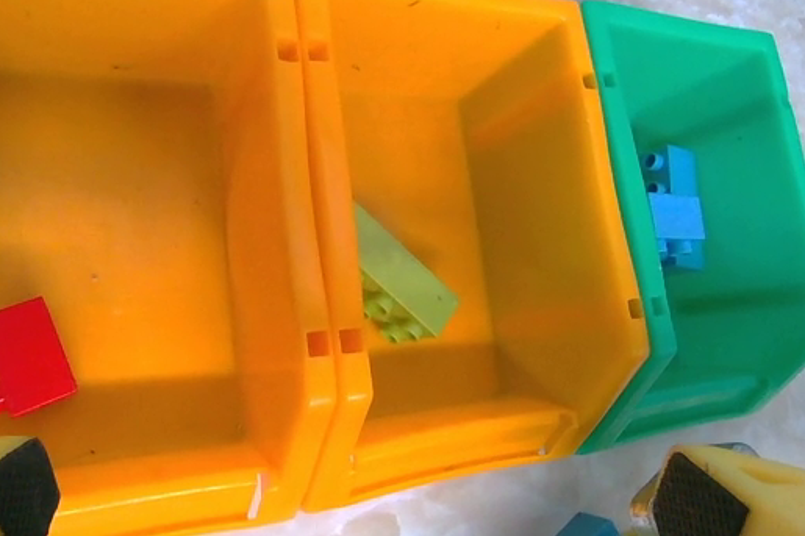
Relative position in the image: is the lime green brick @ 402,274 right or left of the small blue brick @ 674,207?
left
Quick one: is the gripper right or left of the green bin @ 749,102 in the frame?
left
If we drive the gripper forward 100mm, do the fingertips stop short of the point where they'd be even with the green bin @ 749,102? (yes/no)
yes
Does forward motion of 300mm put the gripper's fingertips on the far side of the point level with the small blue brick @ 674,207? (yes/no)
yes
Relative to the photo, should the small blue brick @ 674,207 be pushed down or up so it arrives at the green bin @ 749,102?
up
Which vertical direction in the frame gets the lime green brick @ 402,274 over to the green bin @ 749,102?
up
